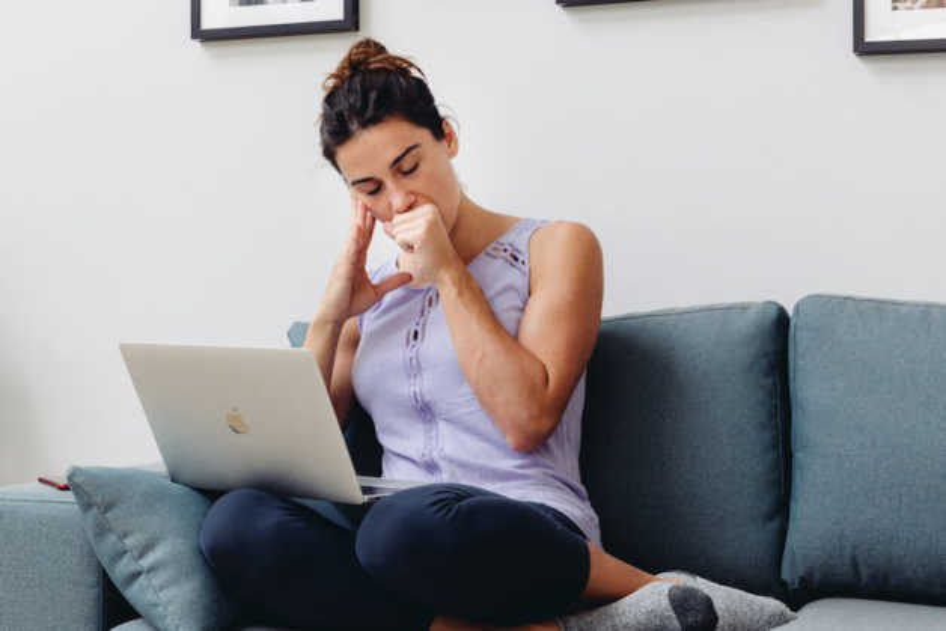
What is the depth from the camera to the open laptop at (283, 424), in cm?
132.3
